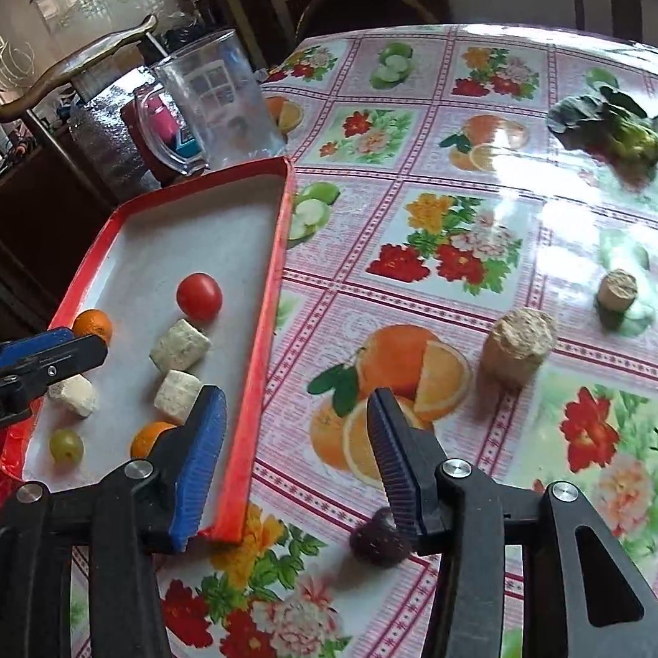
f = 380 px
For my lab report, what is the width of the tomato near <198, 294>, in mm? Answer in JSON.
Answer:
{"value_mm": 34}
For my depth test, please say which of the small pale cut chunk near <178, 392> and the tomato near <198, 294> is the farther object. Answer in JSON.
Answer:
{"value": "tomato"}
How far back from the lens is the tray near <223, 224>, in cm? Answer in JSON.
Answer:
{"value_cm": 33}
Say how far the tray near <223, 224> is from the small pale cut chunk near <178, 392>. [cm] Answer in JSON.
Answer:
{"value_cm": 17}
